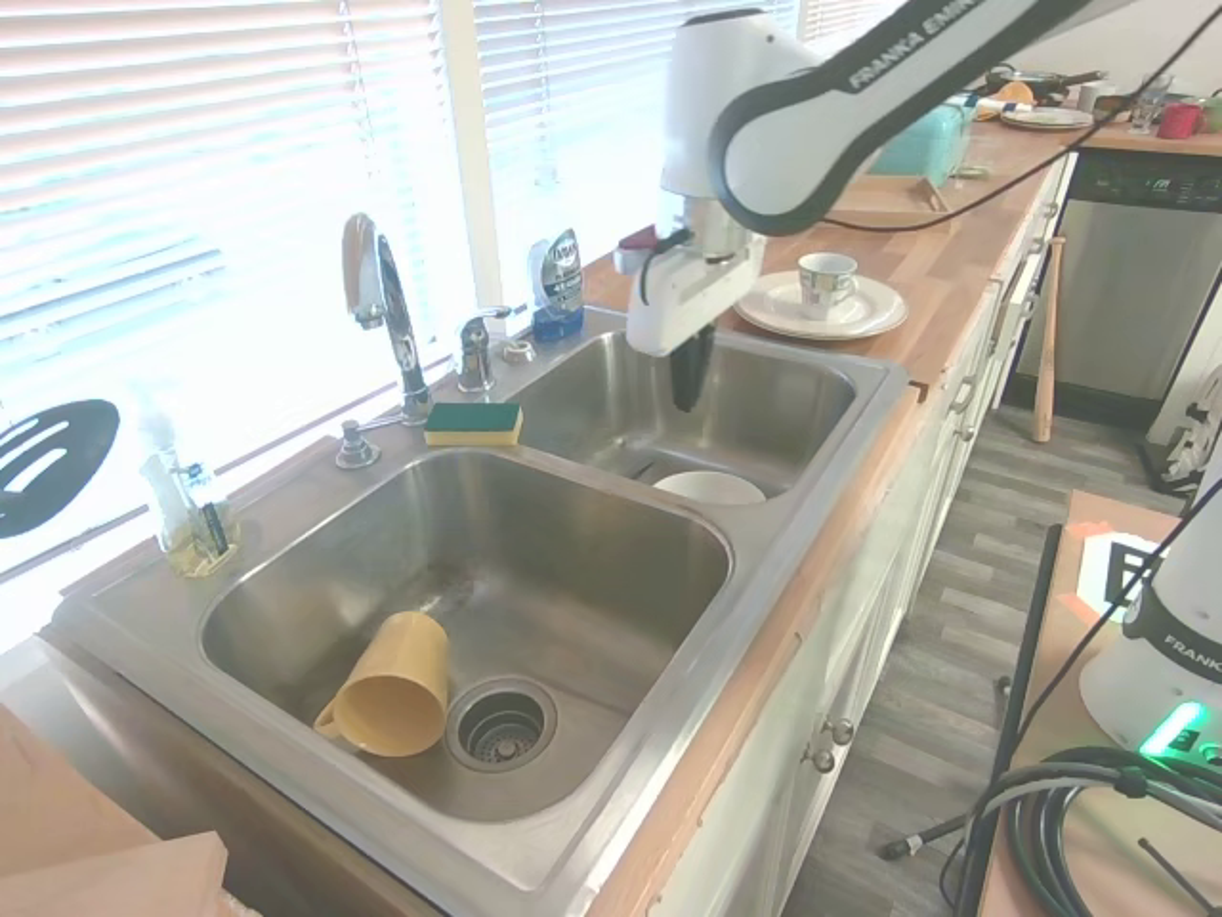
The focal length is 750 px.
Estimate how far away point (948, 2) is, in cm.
43.4
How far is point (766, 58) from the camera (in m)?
0.570
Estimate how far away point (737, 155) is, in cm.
50.8
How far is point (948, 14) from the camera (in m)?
0.436
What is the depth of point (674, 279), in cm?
62.8
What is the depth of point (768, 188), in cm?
50.7
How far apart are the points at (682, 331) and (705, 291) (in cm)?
4.6
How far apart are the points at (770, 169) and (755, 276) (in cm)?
27.3
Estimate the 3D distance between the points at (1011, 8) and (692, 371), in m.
0.384
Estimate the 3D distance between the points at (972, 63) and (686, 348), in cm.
33.5
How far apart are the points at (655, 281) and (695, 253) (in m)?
0.056
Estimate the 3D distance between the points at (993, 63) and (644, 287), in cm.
28.1
